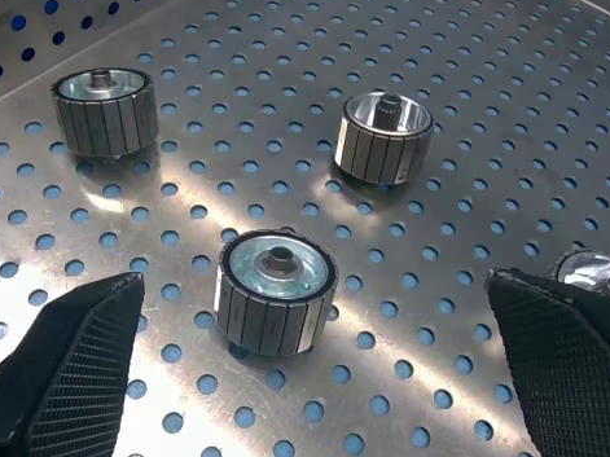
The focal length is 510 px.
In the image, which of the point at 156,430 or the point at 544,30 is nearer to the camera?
the point at 156,430

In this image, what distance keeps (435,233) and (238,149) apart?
0.09 m

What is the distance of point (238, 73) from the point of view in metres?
0.26

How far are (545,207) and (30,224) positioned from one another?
0.22 metres

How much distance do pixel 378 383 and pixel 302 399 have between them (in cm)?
2.8

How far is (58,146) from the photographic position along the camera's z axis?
0.688 ft

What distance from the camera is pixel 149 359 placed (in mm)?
168

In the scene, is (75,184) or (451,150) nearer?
(75,184)

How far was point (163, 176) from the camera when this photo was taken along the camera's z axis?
0.21 meters

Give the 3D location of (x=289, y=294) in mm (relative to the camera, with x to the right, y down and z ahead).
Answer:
(-5, 20, 157)

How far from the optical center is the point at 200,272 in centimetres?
19.0

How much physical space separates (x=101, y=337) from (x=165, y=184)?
14.0 cm

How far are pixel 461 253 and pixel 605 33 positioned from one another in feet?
0.75

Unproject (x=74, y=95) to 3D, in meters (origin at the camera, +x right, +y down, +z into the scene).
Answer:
(-0.089, -0.052, 0.190)

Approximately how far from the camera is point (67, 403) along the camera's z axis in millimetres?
64

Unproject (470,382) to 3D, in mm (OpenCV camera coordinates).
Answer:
(59, 55, 187)

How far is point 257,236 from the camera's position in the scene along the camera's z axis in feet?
0.58

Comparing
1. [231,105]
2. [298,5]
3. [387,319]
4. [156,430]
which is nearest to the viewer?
[156,430]

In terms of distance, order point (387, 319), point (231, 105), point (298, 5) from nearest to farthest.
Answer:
1. point (387, 319)
2. point (231, 105)
3. point (298, 5)

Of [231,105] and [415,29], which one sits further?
[415,29]

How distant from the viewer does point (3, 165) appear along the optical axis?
19.8 cm

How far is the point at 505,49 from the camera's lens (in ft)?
1.04

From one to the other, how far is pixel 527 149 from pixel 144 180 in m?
0.19
